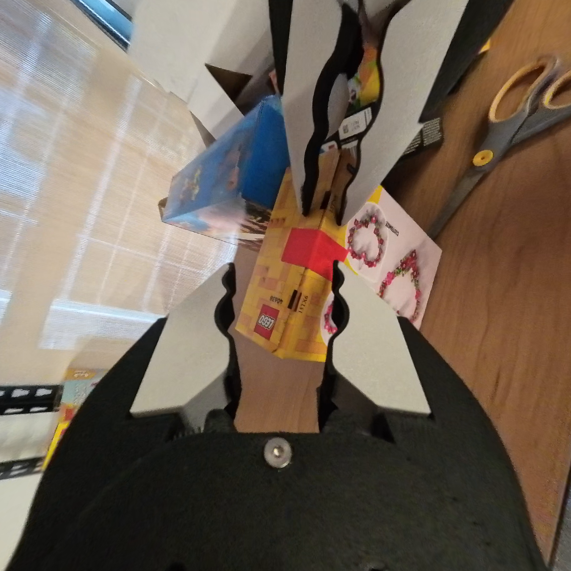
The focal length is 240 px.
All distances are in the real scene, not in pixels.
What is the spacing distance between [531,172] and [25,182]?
692 mm

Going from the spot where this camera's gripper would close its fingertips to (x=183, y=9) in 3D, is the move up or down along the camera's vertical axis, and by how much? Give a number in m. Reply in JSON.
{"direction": "up", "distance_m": 0.380}

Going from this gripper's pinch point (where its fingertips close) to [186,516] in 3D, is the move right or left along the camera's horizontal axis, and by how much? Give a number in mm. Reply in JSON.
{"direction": "left", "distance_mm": 17}

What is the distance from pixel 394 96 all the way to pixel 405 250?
138 mm

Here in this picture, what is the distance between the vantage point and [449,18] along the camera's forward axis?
0.09m

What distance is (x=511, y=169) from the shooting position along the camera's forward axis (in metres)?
0.24

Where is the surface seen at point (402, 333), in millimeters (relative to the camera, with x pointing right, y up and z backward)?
(41, -17, -84)

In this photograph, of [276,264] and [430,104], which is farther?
[276,264]

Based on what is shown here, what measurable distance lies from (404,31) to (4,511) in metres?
0.83

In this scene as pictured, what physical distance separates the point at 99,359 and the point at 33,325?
0.12m

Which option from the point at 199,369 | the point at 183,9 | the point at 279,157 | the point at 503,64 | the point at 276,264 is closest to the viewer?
the point at 199,369

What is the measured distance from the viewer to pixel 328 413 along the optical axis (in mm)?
306

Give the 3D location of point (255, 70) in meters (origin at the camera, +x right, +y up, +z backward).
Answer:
(-0.057, 0.408, -0.454)

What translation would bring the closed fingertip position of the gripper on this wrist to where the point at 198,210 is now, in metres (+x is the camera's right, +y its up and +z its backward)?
(-0.092, 0.065, -0.101)

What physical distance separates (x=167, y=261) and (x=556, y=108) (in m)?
0.63

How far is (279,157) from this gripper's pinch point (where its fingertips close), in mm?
101

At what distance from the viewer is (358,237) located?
17.4 cm

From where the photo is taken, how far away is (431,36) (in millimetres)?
92

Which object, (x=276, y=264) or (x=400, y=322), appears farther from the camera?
(x=276, y=264)

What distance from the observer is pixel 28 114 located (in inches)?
15.53

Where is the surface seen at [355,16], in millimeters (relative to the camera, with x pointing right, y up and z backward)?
(31, 118, -105)

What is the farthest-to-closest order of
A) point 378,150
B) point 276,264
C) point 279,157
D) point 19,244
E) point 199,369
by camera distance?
point 19,244
point 279,157
point 276,264
point 378,150
point 199,369

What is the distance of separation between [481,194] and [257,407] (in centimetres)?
44.2

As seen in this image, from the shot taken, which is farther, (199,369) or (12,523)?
(12,523)

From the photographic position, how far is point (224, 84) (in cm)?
44.9

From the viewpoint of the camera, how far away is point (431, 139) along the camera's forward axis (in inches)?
11.06

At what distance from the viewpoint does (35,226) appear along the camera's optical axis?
1.342 ft
